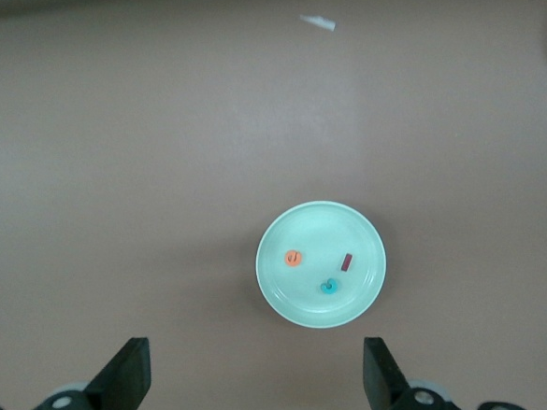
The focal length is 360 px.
Prompt: how far the surface at <247, 260> from the surface at <214, 213>
Round it. Use a full sentence.
Response: The surface at <214, 213> lies at a distance from the surface at <247, 260> of about 0.09 m.

Prompt: From the camera, how far is the surface at <54, 360>? Round it. Use a full sentence.
Response: The surface at <54, 360> appears at a camera distance of 0.60 m.

Prompt: Say how far the surface at <509, 130> is from the surface at <71, 28>. Round it. Use a full sentence.
Response: A string stretched from the surface at <509, 130> to the surface at <71, 28> would measure 0.68 m.

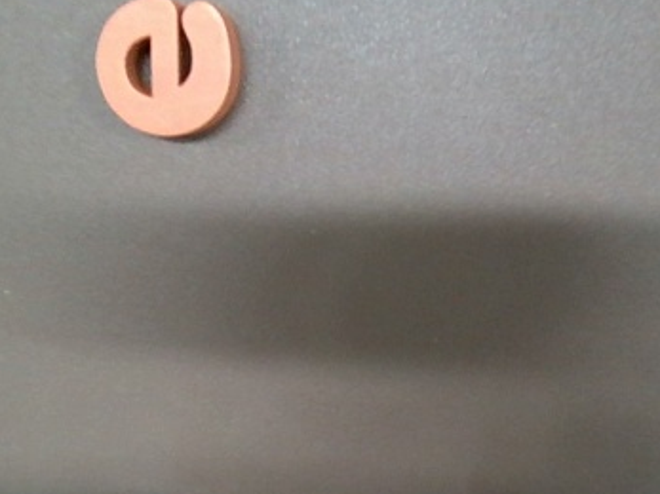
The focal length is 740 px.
Prompt: how far the surface at <543, 65> from the surface at <337, 291>
Round it. Use a full sentence.
Response: The surface at <337, 291> lies at a distance from the surface at <543, 65> of about 0.06 m.

Prompt: From the camera, how far is the surface at <337, 291>? Round it. Use a full sentence.
Response: The surface at <337, 291> appears at a camera distance of 0.15 m.

Prompt: Say how far the surface at <21, 141> is from the surface at <607, 128>. Round it. Use a full sentence.
Response: A string stretched from the surface at <21, 141> to the surface at <607, 128> would measure 0.11 m.

